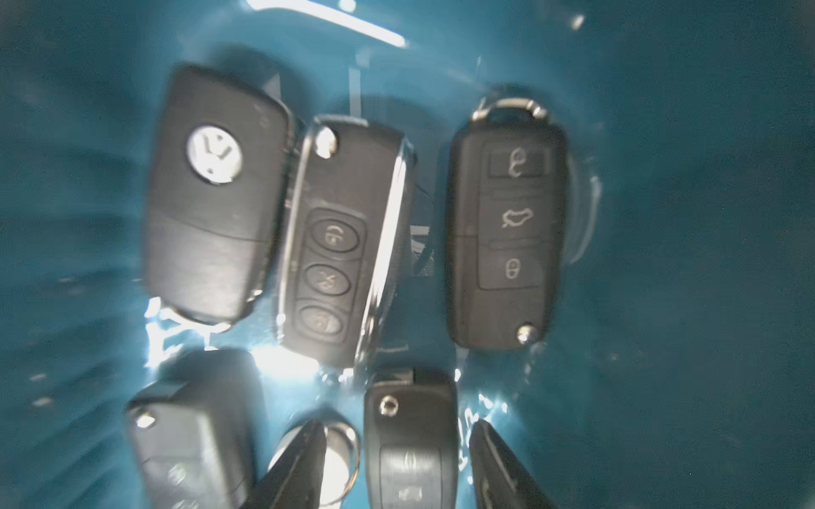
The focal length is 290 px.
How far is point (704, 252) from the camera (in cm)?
6.5
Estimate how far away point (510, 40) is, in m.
0.072
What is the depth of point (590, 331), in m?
0.089
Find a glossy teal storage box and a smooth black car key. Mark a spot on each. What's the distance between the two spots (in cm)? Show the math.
Glossy teal storage box: at (705, 219), depth ≈ 6.5 cm
Smooth black car key: at (413, 446), depth ≈ 10.0 cm
Gap across the image ≈ 9.4 cm
Depth gap = 10.0 - 6.5 = 3.5 cm
Straight-line distance = √(gap across the image² + depth gap²) = √(9.4² + 3.5²) = 10.0 cm
